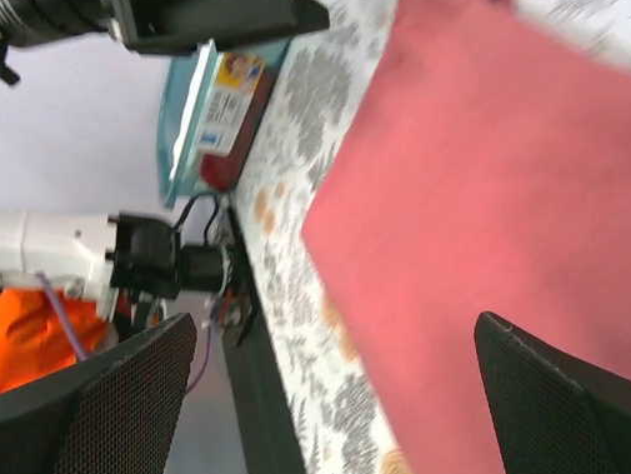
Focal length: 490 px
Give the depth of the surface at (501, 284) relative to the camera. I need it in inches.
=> 9.0 inches
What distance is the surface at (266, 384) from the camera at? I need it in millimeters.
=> 492 millimeters
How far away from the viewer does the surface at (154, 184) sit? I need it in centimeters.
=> 87.6 centimeters
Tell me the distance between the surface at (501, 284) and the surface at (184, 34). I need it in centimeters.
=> 20.0 centimeters
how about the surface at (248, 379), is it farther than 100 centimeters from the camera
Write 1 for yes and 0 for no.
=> 0
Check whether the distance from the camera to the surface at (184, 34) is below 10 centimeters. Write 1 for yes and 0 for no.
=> 0
